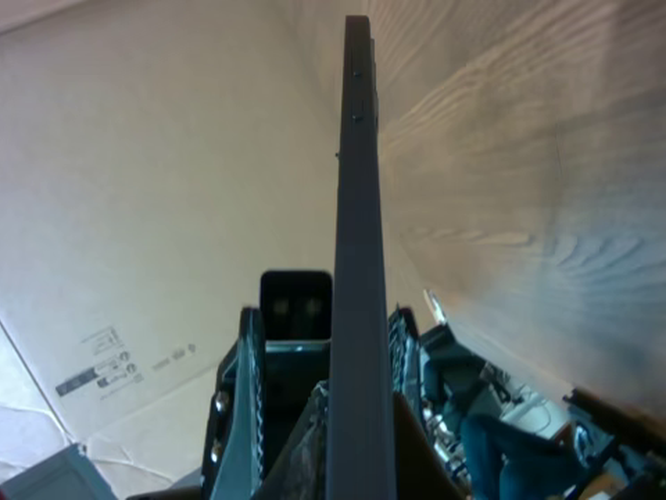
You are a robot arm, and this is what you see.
Input: how far away is point (486, 165) from the camera in this shot
Round it.
Output: Roughly 17 in.
Input: Tell me the distance from the camera to point (9, 100). Round it.
Output: Roughly 30 in.
Input: Estimate the extra distance from the camera to point (186, 79) compared with point (225, 406). Round it.
Output: Roughly 24 in.
Input: How far would I have to move to get from point (9, 100) to point (507, 429) in a straight line? Round it.
Output: Roughly 94 in.
Input: What's the depth to point (507, 429)? Round it.
Output: Roughly 90 in.
Input: Estimate the camera's range to point (211, 172). Round it.
Output: Roughly 32 in.
Input: Please report the distance between the lens and point (74, 204). Round it.
Output: Roughly 30 in.
Input: Now find how far point (74, 204) is from point (225, 406). Round it.
Output: Roughly 28 in.
